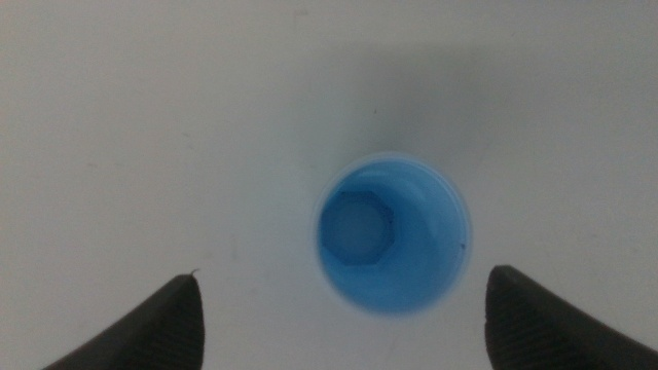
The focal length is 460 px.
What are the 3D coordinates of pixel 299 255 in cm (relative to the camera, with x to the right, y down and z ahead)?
(-2.0, 3.9, 26.9)

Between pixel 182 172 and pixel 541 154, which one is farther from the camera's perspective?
pixel 541 154

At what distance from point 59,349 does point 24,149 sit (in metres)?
0.110

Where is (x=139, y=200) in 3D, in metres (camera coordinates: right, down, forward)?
(-0.108, 0.008, 0.260)

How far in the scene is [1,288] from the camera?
0.247 metres

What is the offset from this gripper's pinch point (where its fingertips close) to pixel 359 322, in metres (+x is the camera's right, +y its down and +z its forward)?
(0.011, 0.050, 0.152)

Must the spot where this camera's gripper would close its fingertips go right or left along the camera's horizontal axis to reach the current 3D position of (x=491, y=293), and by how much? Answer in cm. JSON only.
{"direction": "right", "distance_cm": 3.4}

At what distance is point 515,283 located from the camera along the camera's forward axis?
0.103 meters

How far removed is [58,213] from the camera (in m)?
0.253

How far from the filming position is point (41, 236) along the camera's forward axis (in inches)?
9.90

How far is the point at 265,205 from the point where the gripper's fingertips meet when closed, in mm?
157

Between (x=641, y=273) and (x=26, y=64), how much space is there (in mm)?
387

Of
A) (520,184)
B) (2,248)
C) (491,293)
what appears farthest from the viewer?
(520,184)

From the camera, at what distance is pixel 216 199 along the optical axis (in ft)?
0.870

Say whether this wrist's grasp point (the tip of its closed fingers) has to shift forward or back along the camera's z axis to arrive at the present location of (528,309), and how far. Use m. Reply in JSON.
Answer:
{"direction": "back", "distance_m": 0.025}

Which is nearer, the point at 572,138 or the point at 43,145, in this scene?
the point at 43,145

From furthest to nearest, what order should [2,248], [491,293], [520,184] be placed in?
[520,184], [2,248], [491,293]

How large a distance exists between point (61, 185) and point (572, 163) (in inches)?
11.91

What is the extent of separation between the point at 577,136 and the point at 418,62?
0.113 m

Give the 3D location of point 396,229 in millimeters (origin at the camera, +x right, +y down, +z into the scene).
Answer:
(36, 25, 271)

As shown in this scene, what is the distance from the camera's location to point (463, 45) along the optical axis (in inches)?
11.46

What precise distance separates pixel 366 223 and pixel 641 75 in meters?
0.209

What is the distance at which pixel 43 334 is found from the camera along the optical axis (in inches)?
9.76

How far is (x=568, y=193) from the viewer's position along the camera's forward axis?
0.294 meters

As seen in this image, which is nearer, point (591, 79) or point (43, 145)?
point (43, 145)

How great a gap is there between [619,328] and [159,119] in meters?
0.306

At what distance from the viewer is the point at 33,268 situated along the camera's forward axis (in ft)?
0.820
